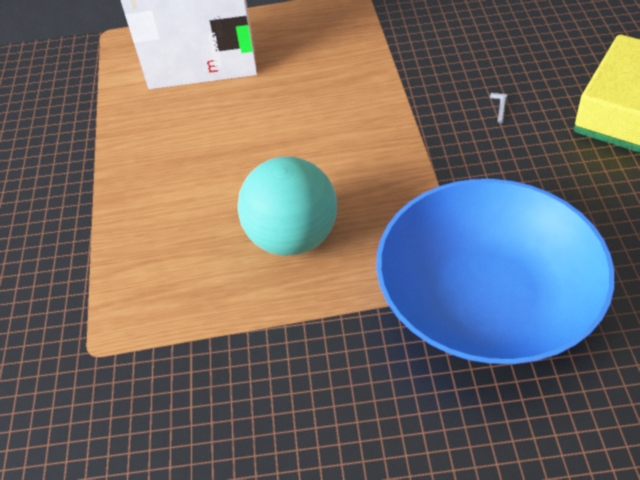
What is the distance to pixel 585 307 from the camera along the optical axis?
479 millimetres

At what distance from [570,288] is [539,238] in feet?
0.14

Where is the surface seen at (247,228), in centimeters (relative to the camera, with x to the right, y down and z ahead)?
(-4.9, -0.8, 51.7)

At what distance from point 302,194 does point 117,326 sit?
155 mm

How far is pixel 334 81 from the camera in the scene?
0.67 meters

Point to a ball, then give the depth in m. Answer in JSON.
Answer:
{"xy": [287, 206], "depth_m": 0.498}

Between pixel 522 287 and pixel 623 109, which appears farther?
pixel 623 109

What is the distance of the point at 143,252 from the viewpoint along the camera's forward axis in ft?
1.84

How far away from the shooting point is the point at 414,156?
0.60 m

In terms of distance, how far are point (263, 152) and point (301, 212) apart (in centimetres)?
13.4

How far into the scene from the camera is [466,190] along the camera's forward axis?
1.757 feet

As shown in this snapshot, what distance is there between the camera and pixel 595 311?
0.47 metres

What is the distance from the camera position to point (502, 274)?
51.9 centimetres

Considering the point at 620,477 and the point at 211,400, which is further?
the point at 211,400

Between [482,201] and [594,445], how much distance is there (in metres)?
0.18

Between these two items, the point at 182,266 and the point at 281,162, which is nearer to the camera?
the point at 281,162

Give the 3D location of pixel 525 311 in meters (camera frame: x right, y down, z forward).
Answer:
(0.133, 0.046, 0.499)

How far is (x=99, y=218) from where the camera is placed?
0.59m
